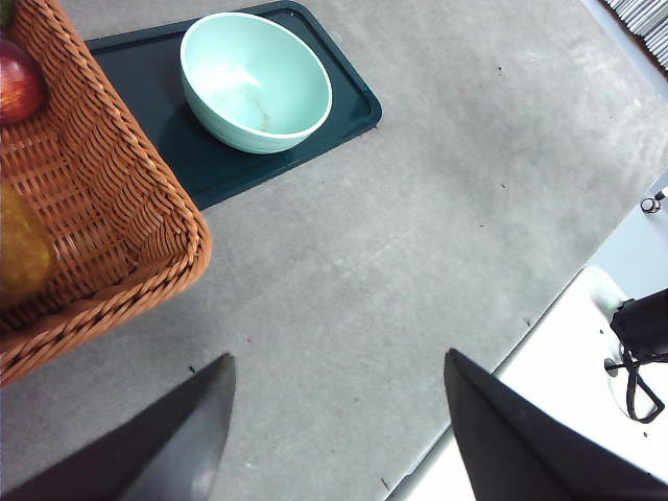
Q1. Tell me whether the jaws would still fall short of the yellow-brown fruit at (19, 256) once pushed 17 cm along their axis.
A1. no

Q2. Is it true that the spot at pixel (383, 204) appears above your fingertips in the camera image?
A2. yes

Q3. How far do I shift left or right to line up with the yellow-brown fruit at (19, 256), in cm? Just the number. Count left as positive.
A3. 14.4

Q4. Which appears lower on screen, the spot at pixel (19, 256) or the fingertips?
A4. the fingertips

